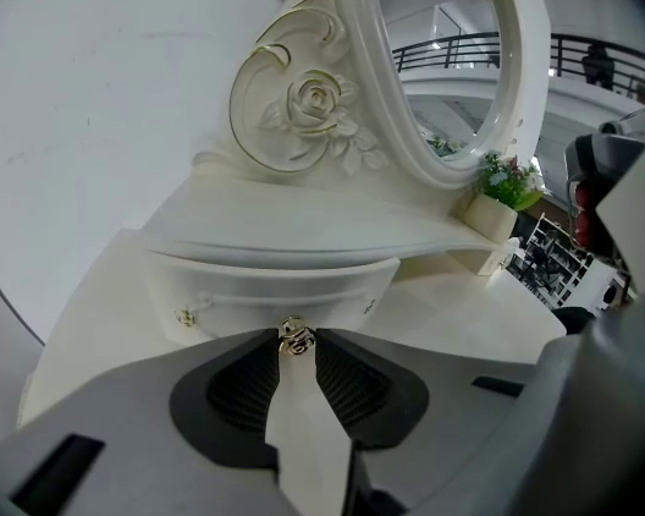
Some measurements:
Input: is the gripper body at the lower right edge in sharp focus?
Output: No, it's blurry there.
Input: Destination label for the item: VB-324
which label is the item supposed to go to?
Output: VB-324
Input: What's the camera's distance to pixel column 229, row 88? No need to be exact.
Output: 12 centimetres
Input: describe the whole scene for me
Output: A gripper with black pads is reaching toward a small drawer on an ornate white vanity with an oval mirror. A small potted plant with flowers sits beside the mirror. Behind it is a large indoor space with an upper level and a dark railing.
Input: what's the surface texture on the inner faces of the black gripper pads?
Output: The inner faces of the black pads are covered in fine ridges.
